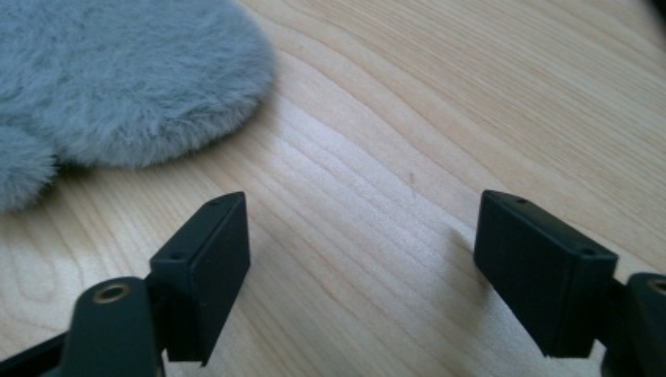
Given the spot at pixel (357, 90) and the spot at pixel (112, 80), the farther one from the lens is the spot at pixel (357, 90).
The direct distance between the spot at pixel (472, 82) and the mitten near (118, 71) works out to 131 mm.
Going straight from the spot at pixel (112, 80) to the spot at pixel (453, 296) covers 125 mm.
